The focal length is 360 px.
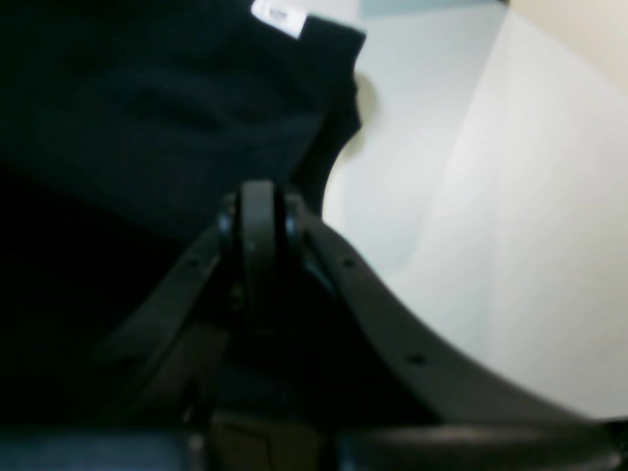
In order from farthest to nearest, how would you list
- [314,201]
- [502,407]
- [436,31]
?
1. [436,31]
2. [314,201]
3. [502,407]

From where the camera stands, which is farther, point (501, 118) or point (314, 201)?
point (501, 118)

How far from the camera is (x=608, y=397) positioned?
0.330m

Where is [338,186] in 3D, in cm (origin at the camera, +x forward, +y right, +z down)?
(23.6, 1.5, -3.2)

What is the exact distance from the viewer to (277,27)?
0.731 ft

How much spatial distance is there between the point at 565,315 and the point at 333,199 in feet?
0.755

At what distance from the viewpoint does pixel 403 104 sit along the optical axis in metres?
0.273

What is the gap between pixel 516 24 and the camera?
35.5 centimetres

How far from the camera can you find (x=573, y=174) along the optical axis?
0.357 m

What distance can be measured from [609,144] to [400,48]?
0.855 feet

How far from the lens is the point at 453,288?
268mm

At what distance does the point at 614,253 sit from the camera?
36.8cm

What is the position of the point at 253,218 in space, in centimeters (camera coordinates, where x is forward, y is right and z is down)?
(9.7, -1.7, -0.5)

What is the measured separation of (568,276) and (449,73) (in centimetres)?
19.9

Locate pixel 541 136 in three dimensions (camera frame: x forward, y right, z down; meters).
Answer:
(0.344, 0.201, -0.089)

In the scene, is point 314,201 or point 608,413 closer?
point 314,201

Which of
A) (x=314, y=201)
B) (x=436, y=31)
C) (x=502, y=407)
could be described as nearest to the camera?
(x=502, y=407)

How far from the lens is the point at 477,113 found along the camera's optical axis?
0.308m

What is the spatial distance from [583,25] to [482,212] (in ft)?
0.925

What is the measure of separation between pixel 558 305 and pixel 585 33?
0.299 meters

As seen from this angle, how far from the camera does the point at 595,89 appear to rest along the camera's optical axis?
0.398m

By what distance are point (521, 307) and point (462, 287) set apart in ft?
0.202
